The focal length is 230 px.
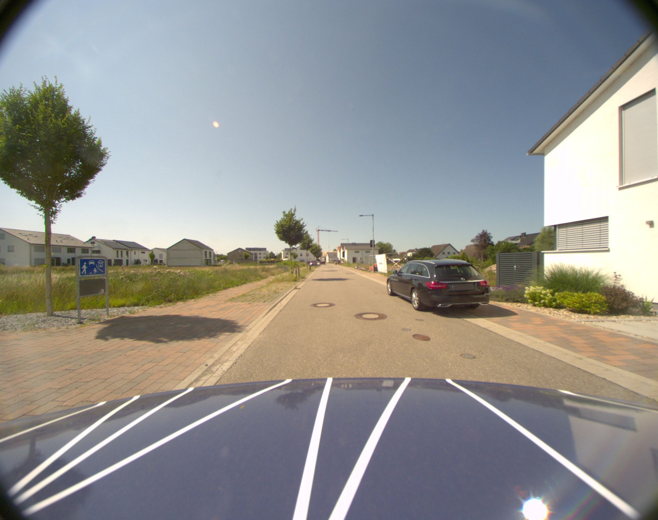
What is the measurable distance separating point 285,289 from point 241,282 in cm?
341

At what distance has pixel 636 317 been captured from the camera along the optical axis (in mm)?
5817

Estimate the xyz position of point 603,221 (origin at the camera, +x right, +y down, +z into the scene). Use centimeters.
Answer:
(810, -123, 686)

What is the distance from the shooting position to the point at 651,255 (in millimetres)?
5836

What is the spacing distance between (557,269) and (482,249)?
48797mm

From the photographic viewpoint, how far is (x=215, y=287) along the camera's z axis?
37.9 feet

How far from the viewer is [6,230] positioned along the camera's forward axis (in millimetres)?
52694

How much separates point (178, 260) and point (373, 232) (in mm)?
78215

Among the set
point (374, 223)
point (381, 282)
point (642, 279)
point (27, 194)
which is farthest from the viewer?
point (374, 223)

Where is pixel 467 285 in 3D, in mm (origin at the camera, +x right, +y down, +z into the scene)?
(3402, 562, 5731)

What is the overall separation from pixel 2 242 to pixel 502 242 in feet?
356

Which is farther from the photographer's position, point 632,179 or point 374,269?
point 374,269

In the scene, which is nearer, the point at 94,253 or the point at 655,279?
the point at 655,279

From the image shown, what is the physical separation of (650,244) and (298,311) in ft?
31.3

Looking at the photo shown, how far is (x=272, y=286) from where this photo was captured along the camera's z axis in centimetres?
1457

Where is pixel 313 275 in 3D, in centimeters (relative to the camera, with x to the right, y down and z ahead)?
(-187, 140, 2539)

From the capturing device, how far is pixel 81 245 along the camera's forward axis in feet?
208

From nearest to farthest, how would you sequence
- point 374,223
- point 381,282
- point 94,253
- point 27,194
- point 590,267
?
point 27,194 → point 590,267 → point 381,282 → point 374,223 → point 94,253

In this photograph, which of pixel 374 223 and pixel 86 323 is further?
pixel 374 223

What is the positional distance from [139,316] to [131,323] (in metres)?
0.72

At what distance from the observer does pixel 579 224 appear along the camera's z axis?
7.48 m

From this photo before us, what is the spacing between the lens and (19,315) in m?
6.63

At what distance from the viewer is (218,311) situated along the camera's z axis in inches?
296
